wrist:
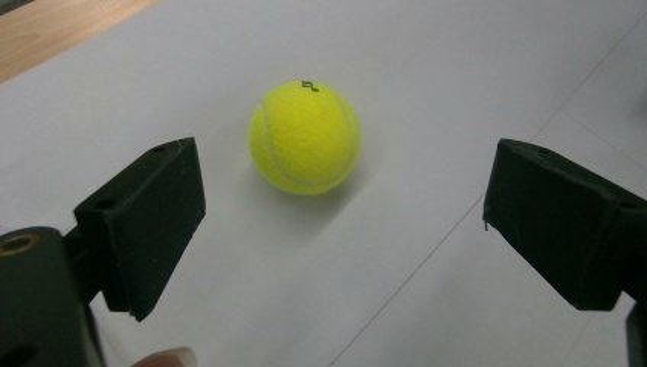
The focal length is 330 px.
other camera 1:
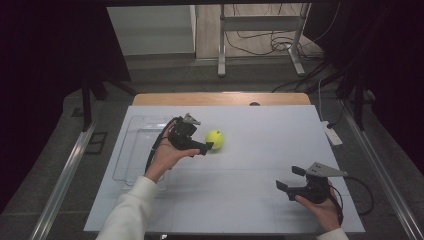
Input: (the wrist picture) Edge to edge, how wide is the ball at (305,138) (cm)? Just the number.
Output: 6.1
